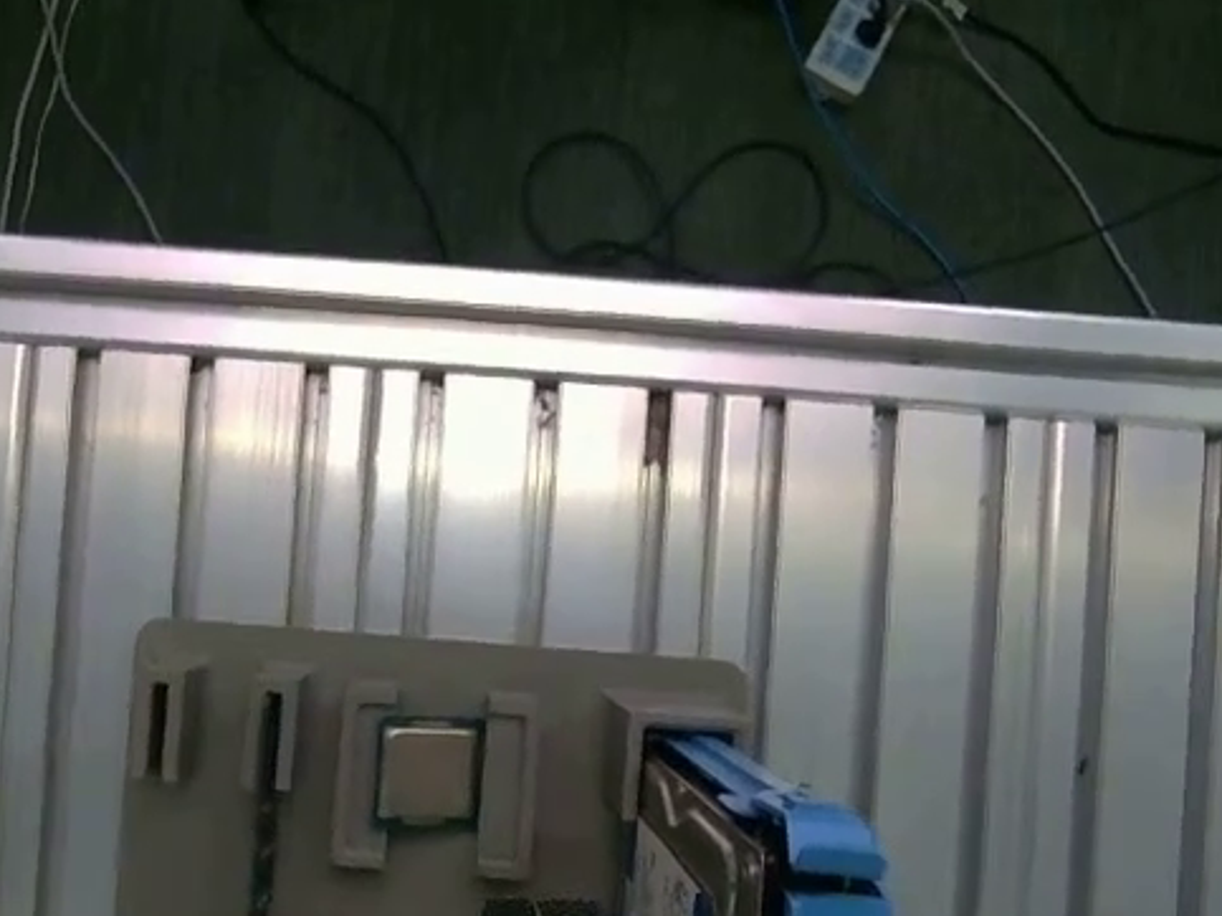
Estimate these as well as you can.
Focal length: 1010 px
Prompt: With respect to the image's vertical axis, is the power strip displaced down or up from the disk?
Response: up

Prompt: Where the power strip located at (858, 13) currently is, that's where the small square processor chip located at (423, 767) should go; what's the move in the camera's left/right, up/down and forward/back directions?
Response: right by 0.479 metres, up by 0.717 metres and forward by 0.856 metres

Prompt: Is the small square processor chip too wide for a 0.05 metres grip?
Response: no

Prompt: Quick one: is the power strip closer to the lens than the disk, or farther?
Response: farther

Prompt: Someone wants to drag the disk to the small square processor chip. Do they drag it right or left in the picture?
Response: left

